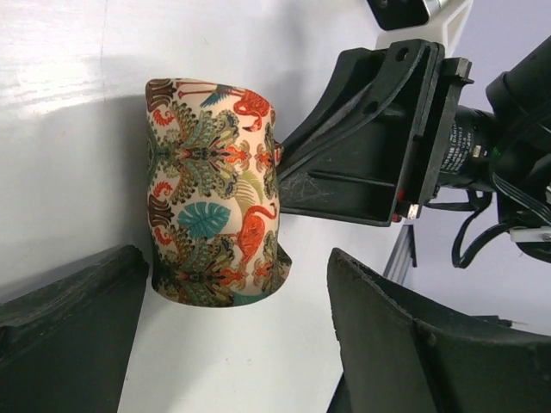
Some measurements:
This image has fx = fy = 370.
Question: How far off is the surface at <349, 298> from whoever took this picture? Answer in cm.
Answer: 11.5

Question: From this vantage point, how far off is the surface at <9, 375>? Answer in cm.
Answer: 6.2

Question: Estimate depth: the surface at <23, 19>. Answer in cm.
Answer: 11.2

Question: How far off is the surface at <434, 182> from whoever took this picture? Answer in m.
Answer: 0.210

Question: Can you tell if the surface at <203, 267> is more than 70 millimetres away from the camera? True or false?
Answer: True

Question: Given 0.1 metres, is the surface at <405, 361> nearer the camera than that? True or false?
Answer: True

